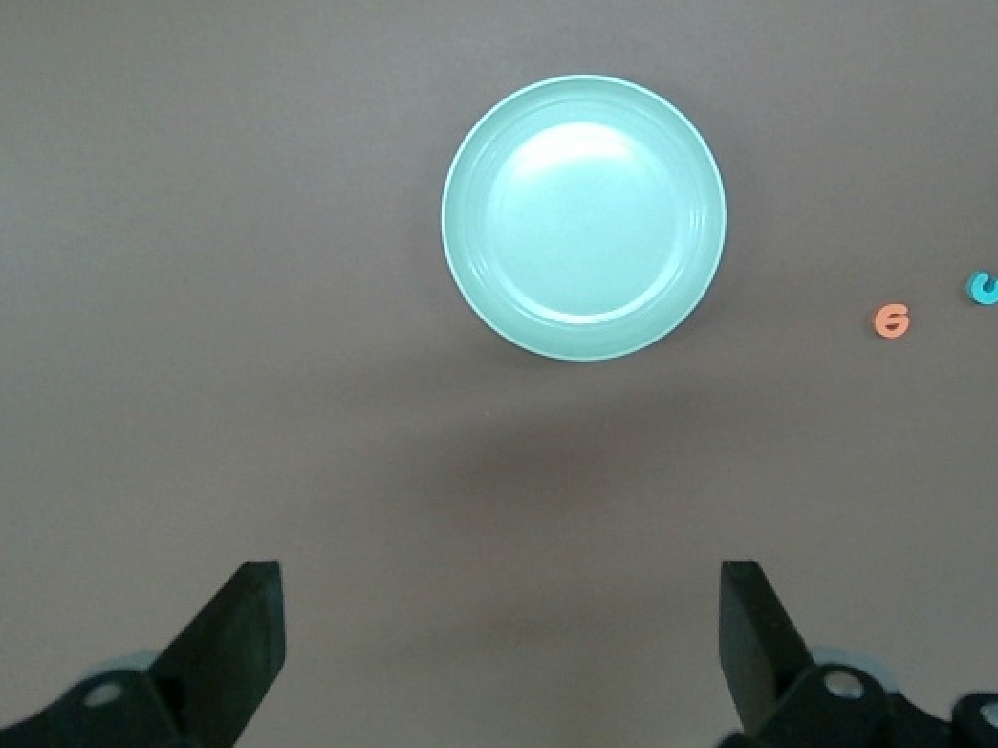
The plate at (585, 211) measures 20 centimetres across.
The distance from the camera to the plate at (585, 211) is 53 centimetres.
